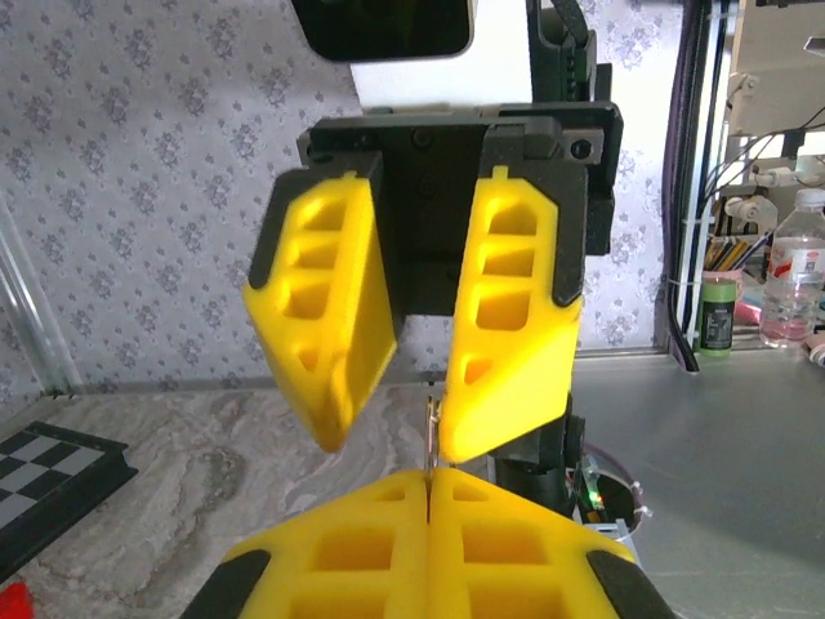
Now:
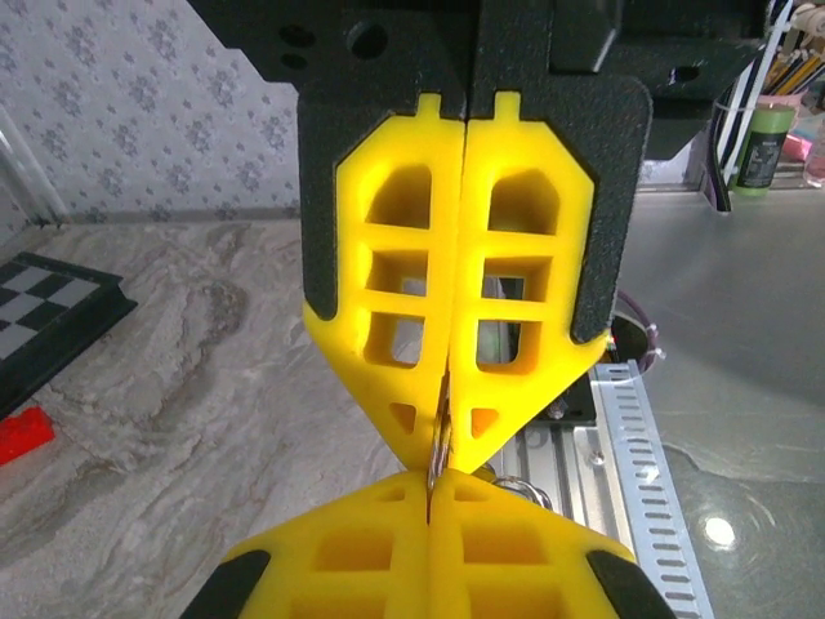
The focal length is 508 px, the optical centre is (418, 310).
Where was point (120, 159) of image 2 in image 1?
[139, 334]
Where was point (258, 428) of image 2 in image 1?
hidden
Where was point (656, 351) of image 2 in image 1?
[643, 509]
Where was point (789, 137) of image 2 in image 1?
[739, 304]
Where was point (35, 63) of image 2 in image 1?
[80, 257]
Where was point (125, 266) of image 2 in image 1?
[130, 434]
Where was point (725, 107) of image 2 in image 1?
[676, 282]
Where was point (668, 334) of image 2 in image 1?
[653, 492]
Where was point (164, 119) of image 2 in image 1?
[184, 300]
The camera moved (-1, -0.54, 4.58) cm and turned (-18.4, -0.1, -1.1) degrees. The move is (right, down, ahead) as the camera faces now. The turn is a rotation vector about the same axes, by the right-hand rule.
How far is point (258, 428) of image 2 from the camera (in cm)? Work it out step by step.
Match in image 1: hidden, so can't triangulate
Depth: about 45.7 cm
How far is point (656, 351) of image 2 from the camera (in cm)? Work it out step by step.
Match in image 1: (643, 509)
Lens distortion: small
With the camera's turn undone = (643, 509) rotated by (18.4, 0.1, 1.1) degrees = (626, 341)
Shift in x = 626 - 656 = -30 px
Pixels from centre = 626 - 418 = 208 px
Depth = (focal length * move right - pixels from centre * move ahead) / shift = (508 * (-1) - 208 * 4.58) / (-30) = (-508 - 952.64) / (-30) = -1460.64 / (-30) = 48.7 cm
